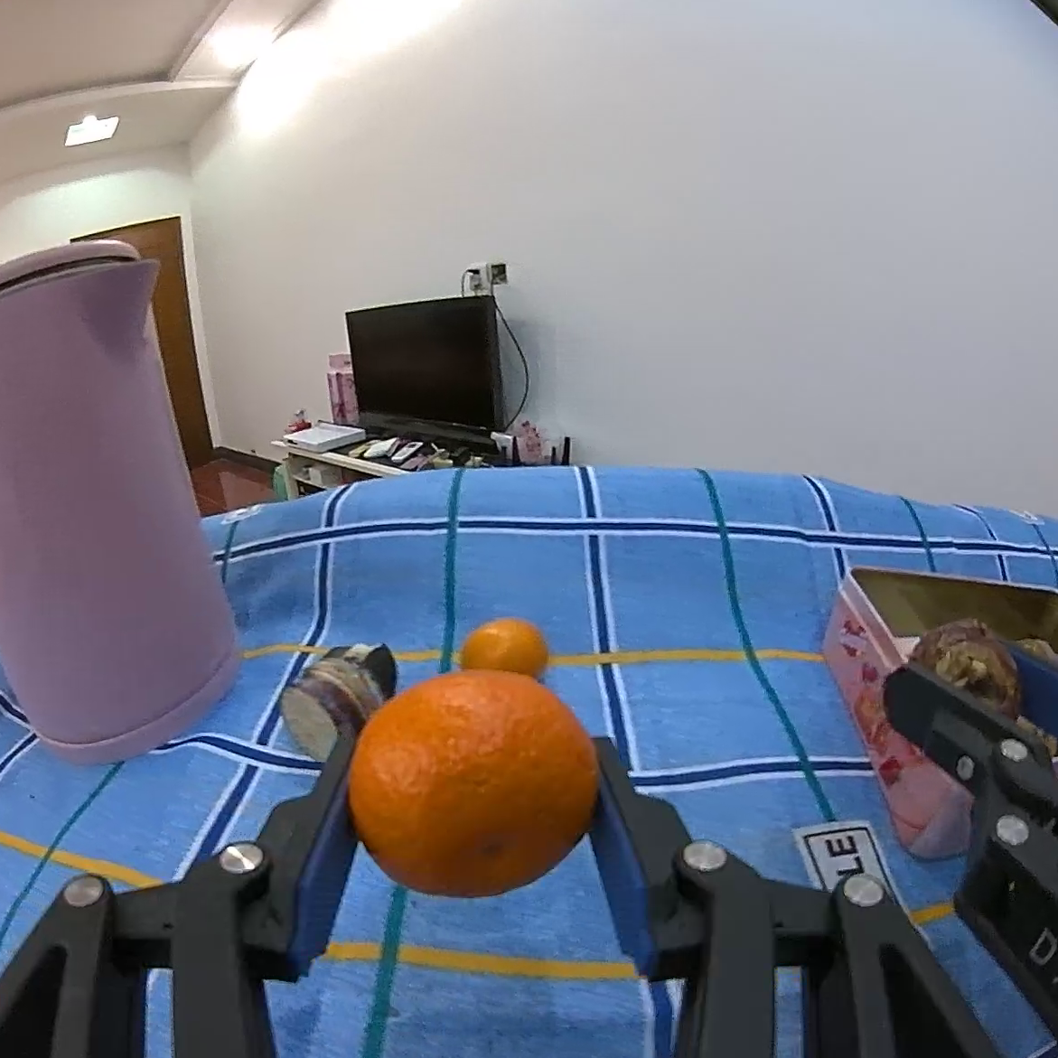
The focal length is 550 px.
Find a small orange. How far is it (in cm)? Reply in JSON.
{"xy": [476, 771], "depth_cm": 8.7}
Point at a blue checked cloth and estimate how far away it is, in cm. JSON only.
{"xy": [451, 1032], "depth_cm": 12.4}
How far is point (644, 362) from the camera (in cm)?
137.7
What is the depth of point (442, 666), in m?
0.27
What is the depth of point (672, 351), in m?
1.30
